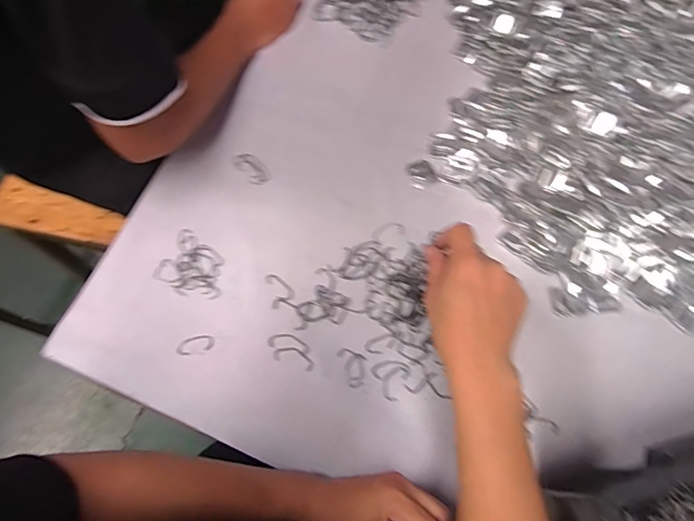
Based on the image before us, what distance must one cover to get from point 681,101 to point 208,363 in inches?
22.71

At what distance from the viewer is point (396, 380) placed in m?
0.450

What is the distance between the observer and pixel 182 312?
1.551ft

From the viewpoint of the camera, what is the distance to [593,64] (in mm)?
540

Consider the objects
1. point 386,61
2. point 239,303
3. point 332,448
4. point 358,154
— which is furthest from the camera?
point 386,61

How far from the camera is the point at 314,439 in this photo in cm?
42.7

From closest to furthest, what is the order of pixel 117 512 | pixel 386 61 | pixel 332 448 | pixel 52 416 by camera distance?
1. pixel 117 512
2. pixel 332 448
3. pixel 386 61
4. pixel 52 416

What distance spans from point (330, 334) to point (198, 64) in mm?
335

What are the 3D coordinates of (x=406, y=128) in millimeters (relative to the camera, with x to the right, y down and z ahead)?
(72, -163, 559)

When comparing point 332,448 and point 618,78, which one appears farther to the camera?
point 618,78

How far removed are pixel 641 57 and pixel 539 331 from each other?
1.170ft

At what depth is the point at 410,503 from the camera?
0.352m

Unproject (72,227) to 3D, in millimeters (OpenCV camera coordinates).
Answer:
(-435, -52, 696)

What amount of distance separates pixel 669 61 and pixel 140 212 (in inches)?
25.47

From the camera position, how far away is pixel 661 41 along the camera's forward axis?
0.563 meters

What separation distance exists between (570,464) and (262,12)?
620 mm

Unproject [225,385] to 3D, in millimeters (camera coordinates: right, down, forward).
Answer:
(-121, 124, 443)

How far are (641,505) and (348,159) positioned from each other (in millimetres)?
433

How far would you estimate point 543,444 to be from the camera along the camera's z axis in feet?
1.397

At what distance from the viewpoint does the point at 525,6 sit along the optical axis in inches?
23.88

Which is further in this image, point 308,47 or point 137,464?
point 308,47

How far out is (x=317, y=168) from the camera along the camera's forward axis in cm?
54.5

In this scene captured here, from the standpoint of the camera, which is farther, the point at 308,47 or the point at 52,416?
the point at 52,416
